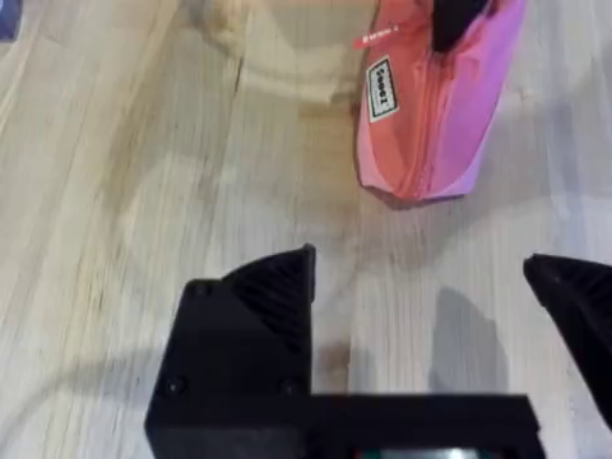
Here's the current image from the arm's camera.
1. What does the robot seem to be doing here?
It may be handling or reaching for the pink and coral zippered pouch, though a single photo can't confirm the task.
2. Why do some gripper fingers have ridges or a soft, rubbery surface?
Ridges and soft surfaces help the fingers hold objects without letting them slip.
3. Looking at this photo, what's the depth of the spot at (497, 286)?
Approx. 29.6 centimeters
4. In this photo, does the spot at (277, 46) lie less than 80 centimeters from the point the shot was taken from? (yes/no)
Yes
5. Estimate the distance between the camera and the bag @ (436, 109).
Approx. 25.4 centimeters
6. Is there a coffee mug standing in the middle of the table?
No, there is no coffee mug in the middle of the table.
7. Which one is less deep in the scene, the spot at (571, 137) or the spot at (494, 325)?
The spot at (494, 325)
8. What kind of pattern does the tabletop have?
The tabletop has a pale wood grain with streaks running along it.
